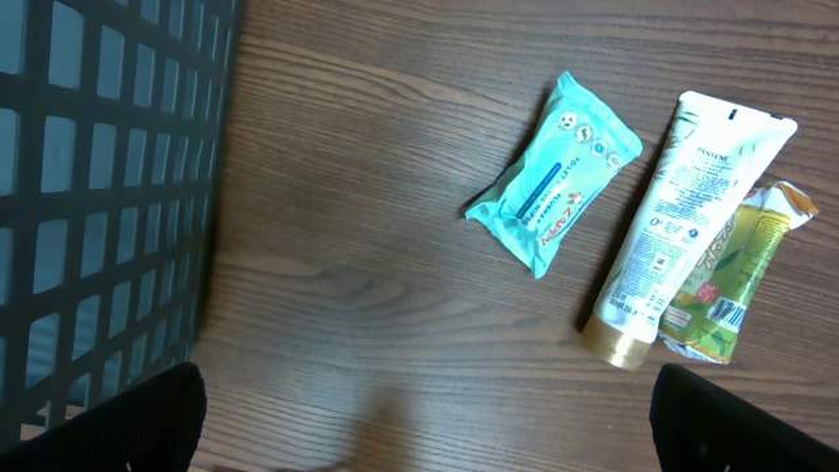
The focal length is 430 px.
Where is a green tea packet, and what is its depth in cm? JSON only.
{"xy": [703, 316], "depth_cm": 30.3}
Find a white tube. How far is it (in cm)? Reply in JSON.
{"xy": [726, 138], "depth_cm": 30.8}
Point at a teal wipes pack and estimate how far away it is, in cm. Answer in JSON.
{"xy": [584, 146], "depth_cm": 30.4}
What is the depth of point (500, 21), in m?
0.320
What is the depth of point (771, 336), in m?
0.359
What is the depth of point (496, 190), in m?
0.318
